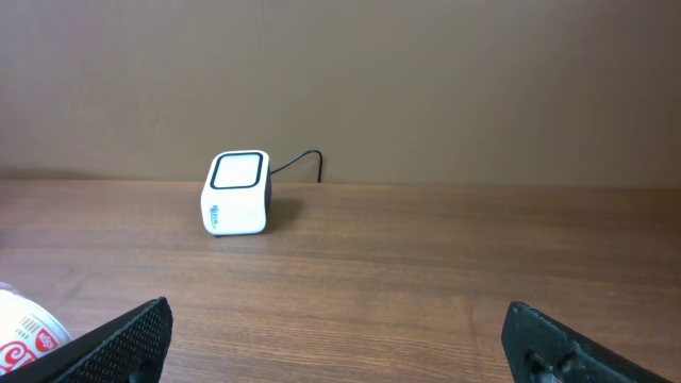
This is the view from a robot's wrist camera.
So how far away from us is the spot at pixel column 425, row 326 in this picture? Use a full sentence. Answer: The camera sees the spot at pixel column 425, row 326 at a depth of 328 millimeters.
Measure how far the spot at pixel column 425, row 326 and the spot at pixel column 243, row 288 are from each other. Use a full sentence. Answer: The spot at pixel column 243, row 288 lies at a distance from the spot at pixel column 425, row 326 of about 200 millimeters.
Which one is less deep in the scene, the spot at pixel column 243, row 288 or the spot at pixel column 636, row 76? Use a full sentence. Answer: Comparing the spot at pixel column 243, row 288 with the spot at pixel column 636, row 76, the nearer to the camera is the spot at pixel column 243, row 288.
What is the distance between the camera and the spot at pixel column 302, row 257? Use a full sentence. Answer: The estimated depth of the spot at pixel column 302, row 257 from the camera is 438 millimeters.
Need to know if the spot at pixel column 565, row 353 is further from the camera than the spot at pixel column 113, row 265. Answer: No
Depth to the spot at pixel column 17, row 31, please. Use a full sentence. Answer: The distance from the camera to the spot at pixel column 17, row 31 is 606 millimeters.
